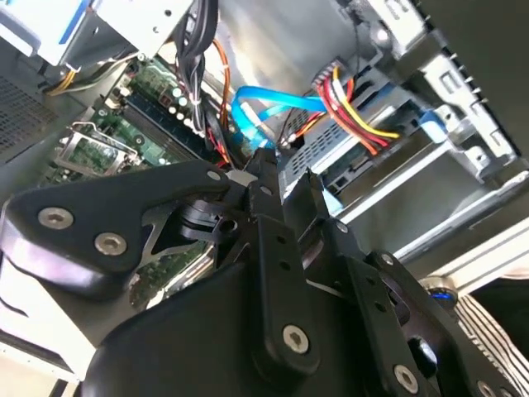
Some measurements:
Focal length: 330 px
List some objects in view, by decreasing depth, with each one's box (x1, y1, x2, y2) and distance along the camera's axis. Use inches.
green motherboard: [40, 60, 206, 308], 12.4 in
black RAM module: [123, 93, 221, 163], 11.8 in
black cable bundle: [174, 0, 218, 136], 8.2 in

